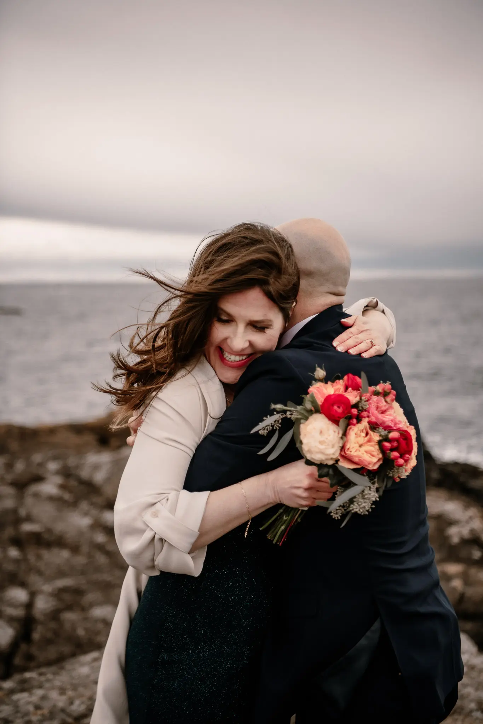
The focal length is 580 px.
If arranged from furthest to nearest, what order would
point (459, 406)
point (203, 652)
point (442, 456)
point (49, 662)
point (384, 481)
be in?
1. point (459, 406)
2. point (442, 456)
3. point (49, 662)
4. point (203, 652)
5. point (384, 481)

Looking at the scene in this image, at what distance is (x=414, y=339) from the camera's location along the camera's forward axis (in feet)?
153

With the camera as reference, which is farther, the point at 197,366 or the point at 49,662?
the point at 49,662

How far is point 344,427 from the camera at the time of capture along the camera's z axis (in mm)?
1924

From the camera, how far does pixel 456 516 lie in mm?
7145

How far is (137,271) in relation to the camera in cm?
277

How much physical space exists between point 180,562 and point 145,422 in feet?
1.87

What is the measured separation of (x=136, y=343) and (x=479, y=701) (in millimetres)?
3590

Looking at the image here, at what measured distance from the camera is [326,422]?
74.4 inches

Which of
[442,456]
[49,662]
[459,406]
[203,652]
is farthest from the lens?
[459,406]

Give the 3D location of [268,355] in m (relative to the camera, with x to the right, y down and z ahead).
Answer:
(0.11, -0.02, 2.29)

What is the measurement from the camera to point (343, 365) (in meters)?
2.27

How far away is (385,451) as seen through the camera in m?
1.91

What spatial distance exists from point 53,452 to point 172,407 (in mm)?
7057

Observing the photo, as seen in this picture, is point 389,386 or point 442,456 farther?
point 442,456

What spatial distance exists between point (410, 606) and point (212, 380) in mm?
1222

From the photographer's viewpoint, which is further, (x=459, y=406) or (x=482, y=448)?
(x=459, y=406)

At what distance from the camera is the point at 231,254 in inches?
97.7

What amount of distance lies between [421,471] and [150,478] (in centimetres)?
118

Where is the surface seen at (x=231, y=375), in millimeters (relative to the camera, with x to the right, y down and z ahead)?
(-44, 64, 2654)

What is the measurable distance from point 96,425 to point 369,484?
28.1ft

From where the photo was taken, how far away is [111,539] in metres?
7.39

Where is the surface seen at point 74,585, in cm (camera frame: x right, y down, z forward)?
(-186, 250, 648)
